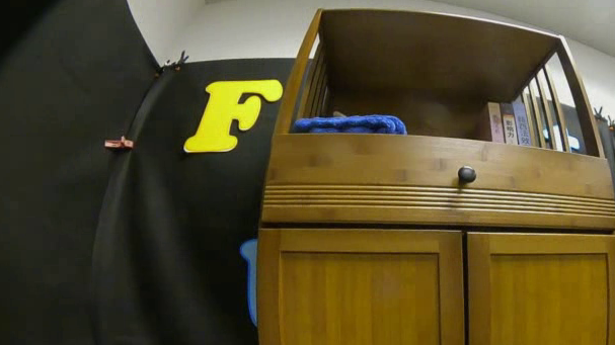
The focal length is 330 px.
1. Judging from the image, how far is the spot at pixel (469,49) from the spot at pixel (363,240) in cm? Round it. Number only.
66
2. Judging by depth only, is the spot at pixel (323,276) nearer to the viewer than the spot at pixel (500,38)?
Yes.
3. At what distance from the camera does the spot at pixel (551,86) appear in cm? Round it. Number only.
64
